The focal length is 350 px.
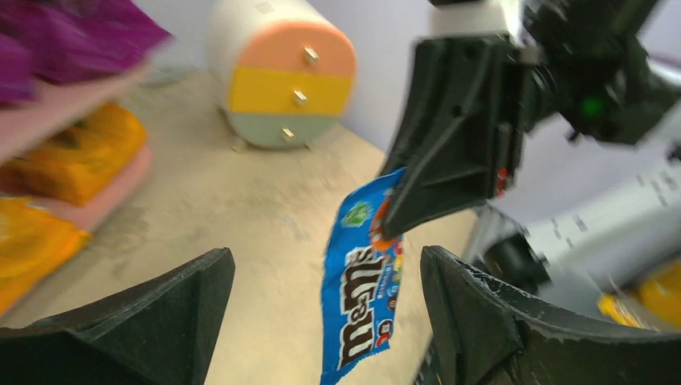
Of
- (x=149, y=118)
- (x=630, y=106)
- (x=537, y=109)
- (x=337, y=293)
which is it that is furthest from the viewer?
(x=149, y=118)

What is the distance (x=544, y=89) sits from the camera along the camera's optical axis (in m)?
0.230

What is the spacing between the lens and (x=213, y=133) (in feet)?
2.124

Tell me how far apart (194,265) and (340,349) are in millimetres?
119

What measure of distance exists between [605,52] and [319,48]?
403 mm

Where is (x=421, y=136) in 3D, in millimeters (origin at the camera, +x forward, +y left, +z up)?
(208, -46, 36)

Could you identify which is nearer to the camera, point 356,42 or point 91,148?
point 91,148

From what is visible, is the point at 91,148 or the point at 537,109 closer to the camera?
the point at 537,109

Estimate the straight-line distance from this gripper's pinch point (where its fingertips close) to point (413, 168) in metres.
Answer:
0.077

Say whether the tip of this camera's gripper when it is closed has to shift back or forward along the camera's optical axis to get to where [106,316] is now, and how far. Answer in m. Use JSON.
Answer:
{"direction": "back", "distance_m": 0.074}

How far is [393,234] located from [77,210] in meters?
0.410

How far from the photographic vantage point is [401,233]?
20.1 cm

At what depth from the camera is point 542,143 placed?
2.200 feet

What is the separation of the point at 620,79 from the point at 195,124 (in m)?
0.627

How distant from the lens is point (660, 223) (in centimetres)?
40.8

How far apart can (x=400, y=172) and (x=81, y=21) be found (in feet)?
1.154

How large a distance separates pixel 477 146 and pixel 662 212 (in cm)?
35.2

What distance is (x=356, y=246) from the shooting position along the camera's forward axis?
191 millimetres

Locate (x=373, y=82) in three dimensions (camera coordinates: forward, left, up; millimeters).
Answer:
(781, -62, 258)

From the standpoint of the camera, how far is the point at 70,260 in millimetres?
398

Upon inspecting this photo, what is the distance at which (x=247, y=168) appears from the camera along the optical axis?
615mm

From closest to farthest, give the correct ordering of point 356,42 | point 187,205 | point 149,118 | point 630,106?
1. point 630,106
2. point 187,205
3. point 149,118
4. point 356,42

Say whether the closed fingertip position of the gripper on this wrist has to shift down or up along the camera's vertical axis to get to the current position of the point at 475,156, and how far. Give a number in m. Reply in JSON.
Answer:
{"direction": "up", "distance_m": 0.049}

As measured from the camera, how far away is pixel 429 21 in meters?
0.663

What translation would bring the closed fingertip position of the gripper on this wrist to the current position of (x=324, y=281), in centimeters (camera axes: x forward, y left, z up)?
(4.1, 0.4, -2.2)

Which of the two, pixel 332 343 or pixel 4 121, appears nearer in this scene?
pixel 332 343

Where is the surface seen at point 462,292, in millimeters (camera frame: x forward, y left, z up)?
(98, -33, -28)
